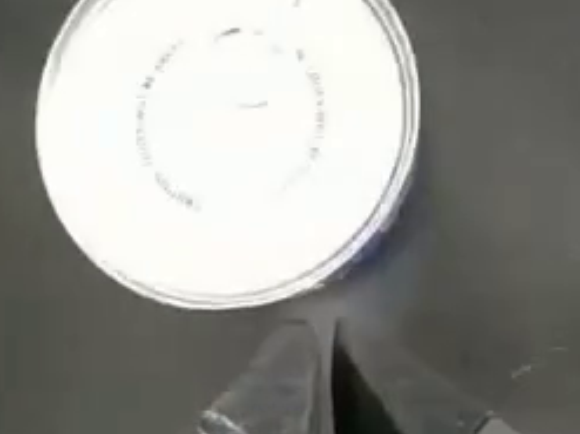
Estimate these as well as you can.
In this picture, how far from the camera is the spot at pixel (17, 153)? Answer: 0.210m
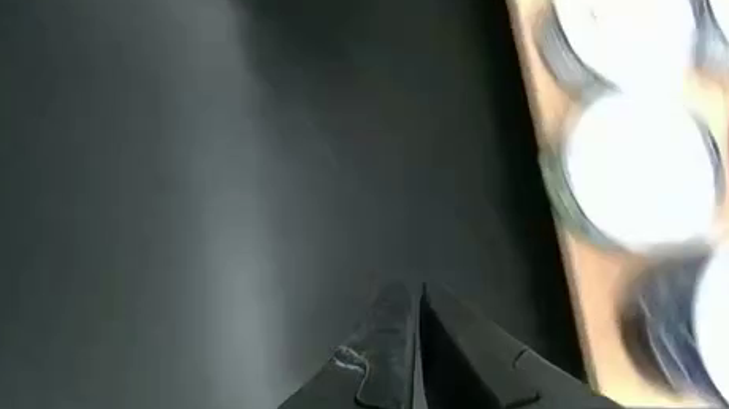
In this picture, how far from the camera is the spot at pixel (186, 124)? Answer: 0.333m
